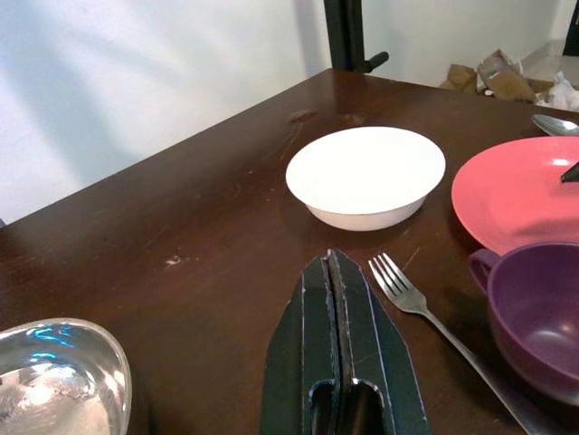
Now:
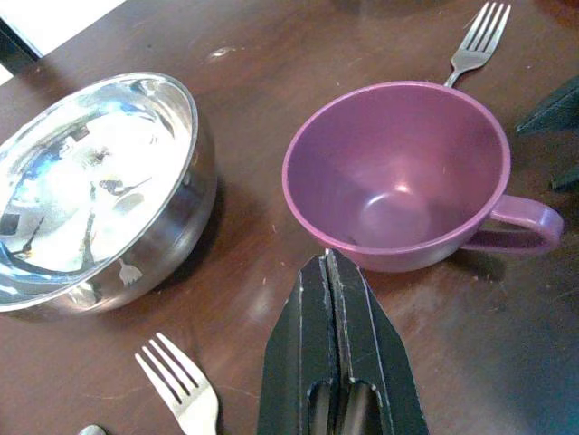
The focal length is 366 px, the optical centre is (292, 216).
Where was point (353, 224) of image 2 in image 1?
out of view
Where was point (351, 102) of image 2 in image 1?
hidden
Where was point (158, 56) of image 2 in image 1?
[113, 253]
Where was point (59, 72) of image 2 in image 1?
[5, 255]
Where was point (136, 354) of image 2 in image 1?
out of view
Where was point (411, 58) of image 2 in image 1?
hidden
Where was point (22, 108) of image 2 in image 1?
out of view
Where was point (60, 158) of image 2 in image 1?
out of view
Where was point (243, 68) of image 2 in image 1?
[195, 283]
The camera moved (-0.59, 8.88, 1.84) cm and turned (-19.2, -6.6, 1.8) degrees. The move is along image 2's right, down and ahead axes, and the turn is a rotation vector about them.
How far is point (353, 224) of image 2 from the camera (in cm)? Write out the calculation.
Match in image 1: out of view, so can't triangulate
Depth by eye ~ 22.1 cm
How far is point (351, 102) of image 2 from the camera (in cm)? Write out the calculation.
Match in image 1: hidden, so can't triangulate
Depth by eye ~ 20.3 cm
